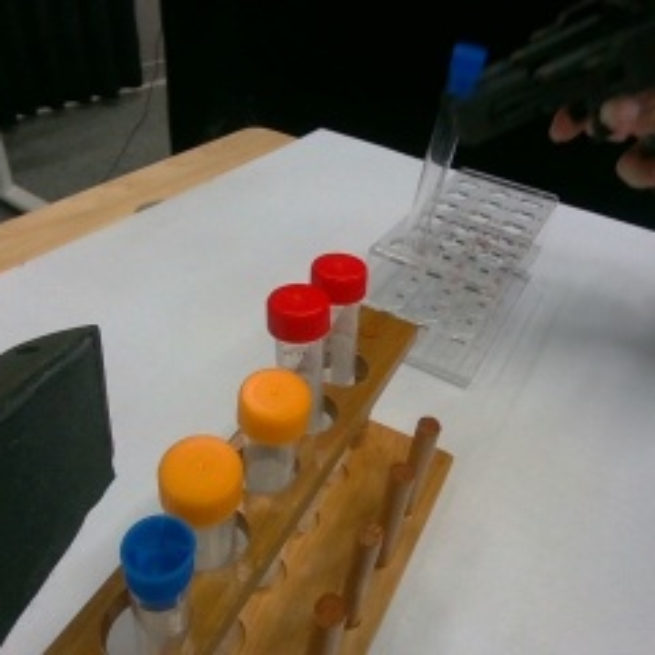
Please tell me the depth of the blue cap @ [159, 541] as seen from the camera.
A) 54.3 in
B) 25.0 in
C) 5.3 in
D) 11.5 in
C

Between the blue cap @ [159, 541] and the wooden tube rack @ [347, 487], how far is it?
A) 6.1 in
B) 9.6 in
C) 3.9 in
A

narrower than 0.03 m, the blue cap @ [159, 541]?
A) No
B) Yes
B

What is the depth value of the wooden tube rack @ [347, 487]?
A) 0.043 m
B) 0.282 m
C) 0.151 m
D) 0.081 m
B

